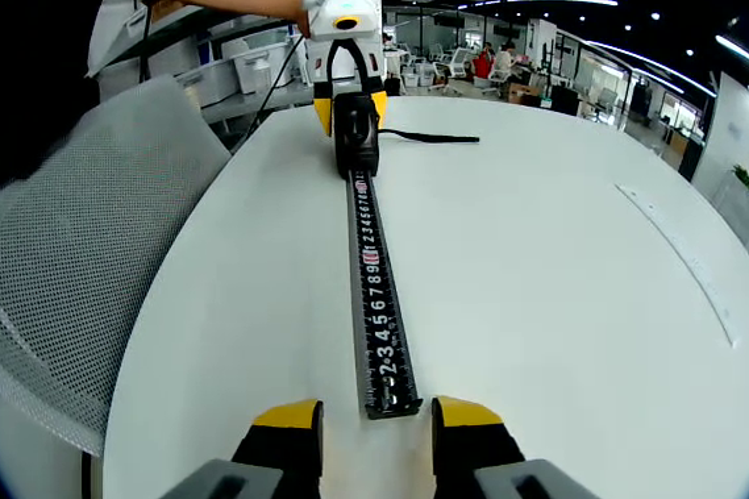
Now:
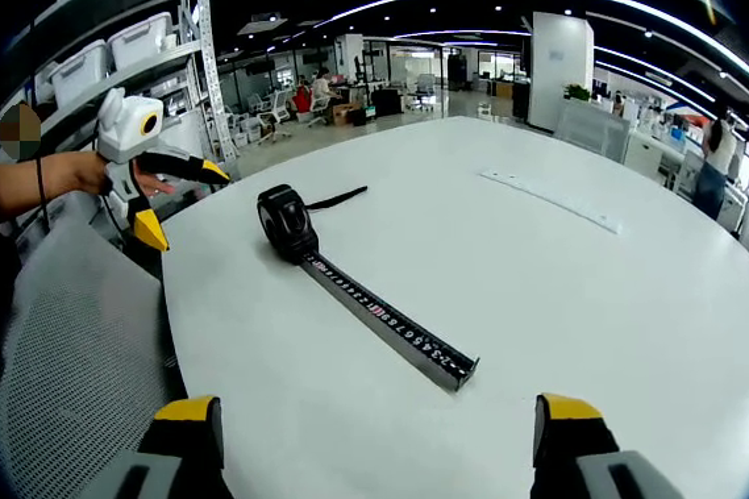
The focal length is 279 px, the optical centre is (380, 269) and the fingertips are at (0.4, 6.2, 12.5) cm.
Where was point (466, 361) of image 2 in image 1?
[410, 390]
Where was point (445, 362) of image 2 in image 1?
[385, 370]
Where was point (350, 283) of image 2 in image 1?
[373, 216]
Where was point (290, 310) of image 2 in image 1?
[300, 217]
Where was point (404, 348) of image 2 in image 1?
[359, 318]
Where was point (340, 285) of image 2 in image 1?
[360, 212]
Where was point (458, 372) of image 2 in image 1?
[386, 397]
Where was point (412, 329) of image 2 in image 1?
[386, 301]
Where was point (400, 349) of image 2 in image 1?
[356, 316]
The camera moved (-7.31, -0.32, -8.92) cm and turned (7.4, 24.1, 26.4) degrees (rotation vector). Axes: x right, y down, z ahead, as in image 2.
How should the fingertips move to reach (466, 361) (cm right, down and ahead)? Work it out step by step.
In image 1: (410, 390)
Lens distortion: small
With the camera's turn undone = (410, 390) rotated by (-7.4, -24.1, -26.4) degrees = (357, 434)
Disparity in x = 357 − 466 = -109 px
Pixels from centre = 357 − 380 = -23 px
Depth = (focal length × move right − pixels from centre × move ahead) / disparity = (279 × (-7.31) − (-23) × (-8.92)) / (-109) = (-2039.49 − 205.16) / (-109) = -2244.65 / (-109) = 20.6 cm
Right of the camera ≈ 6.9 cm
Down from the camera ≈ 7.3 cm
From the fingertips = (right, down, depth) − fingertips = (6.9, 7.3, 20.6) − (0.4, 6.2, 12.5) = (6.5, 1.1, 8.1) cm
Between the fingers? no
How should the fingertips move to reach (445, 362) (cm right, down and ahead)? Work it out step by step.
In image 1: (385, 370)
Lens distortion: small
With the camera's turn undone = (385, 370) rotated by (-7.4, -24.1, -26.4) degrees = (323, 432)
Disparity in x = 323 − 445 = -122 px
Pixels from centre = 323 − 380 = -57 px
Depth = (focal length × move right − pixels from centre × move ahead) / disparity = (279 × (-7.31) − (-57) × (-8.92)) / (-122) = (-2039.49 − 508.44) / (-122) = -2547.93 / (-122) = 20.9 cm
Right of the camera ≈ 5.2 cm
Down from the camera ≈ 7.4 cm
From the fingertips = (right, down, depth) − fingertips = (5.2, 7.4, 20.9) − (0.4, 6.2, 12.5) = (4.8, 1.2, 8.4) cm
Between the fingers? no
